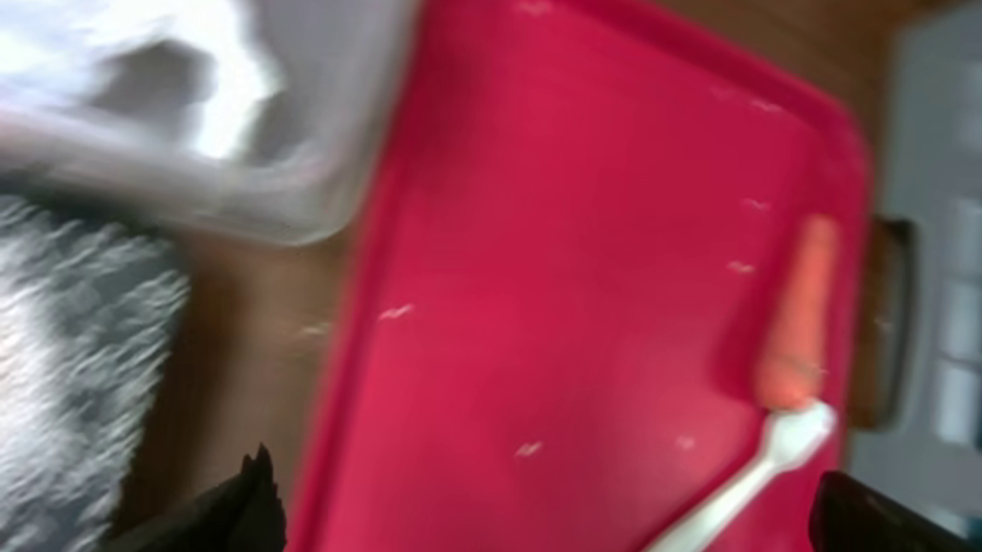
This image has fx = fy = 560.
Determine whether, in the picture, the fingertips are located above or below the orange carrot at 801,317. below
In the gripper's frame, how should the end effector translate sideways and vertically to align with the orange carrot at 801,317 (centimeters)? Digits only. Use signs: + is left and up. [-14.9, -7.6]
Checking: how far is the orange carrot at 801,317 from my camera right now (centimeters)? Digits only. 32.2
